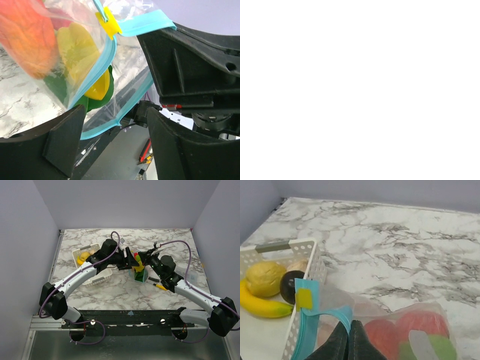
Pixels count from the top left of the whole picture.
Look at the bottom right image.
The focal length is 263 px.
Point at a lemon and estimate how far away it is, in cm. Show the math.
Position in the image: (264, 278)
Opposite edges: (257, 297), (269, 260)
Size in the image = √((269 − 257)² + (297 − 260)²) = 39 px
Actual size ≈ 7.6 cm
Distance from the camera = focal length × actual size ÷ size in the image = 263 × 7.6 ÷ 39 = 51.3 cm
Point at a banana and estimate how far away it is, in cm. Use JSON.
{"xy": [258, 306], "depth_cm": 50.5}
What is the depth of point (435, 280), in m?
0.474
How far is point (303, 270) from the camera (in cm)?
52.7
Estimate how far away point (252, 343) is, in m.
0.493
